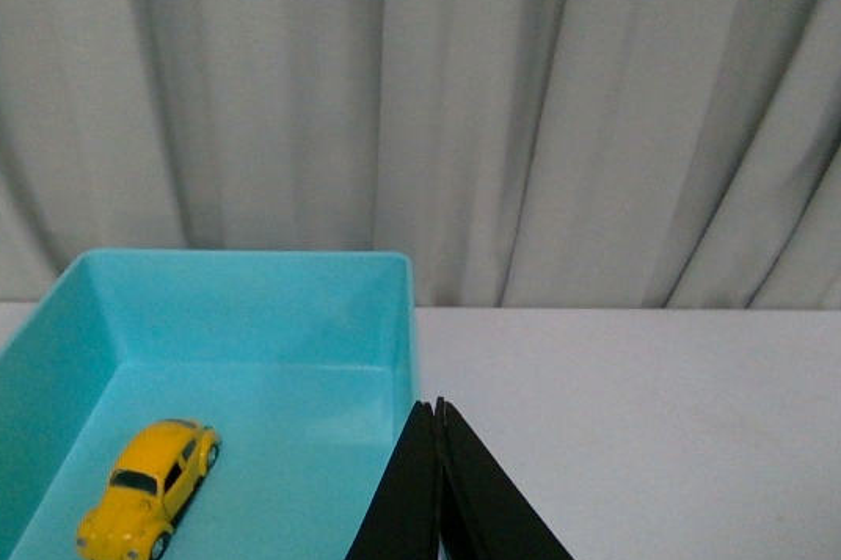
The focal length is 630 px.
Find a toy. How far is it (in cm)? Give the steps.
Position in the image: (123, 535)
Edge pixels: (111, 473), (181, 512)
Span in the image = √((181 − 111)² + (512 − 473)²) = 80 px
Physical span ≈ 4.6 cm
Depth = focal length × physical span ÷ span in the image = 630 × 4.6 ÷ 80 = 36.2 cm
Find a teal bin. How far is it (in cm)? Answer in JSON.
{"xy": [280, 347], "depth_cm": 48.8}
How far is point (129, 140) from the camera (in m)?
0.47
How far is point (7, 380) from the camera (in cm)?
35.4
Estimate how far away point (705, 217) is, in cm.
52.6
